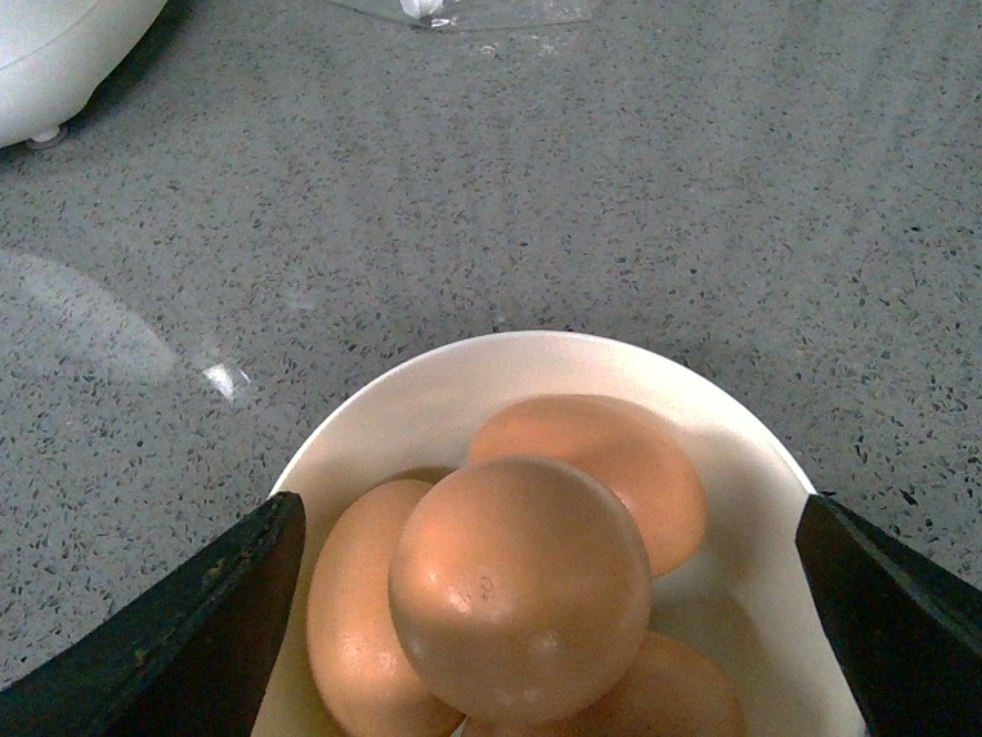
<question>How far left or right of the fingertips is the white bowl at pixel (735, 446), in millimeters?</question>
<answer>My estimate is 42 mm right.</answer>
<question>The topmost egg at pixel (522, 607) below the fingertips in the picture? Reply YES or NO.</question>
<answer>YES.</answer>
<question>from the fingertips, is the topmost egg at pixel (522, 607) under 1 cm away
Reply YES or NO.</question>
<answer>NO</answer>
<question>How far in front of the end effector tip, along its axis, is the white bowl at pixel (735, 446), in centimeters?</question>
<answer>About 2.6 cm, forward only.</answer>
